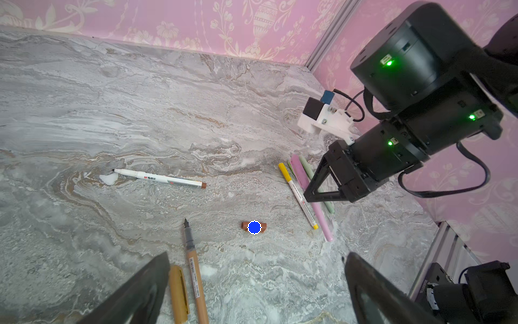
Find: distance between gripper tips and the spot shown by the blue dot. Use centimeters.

20.9

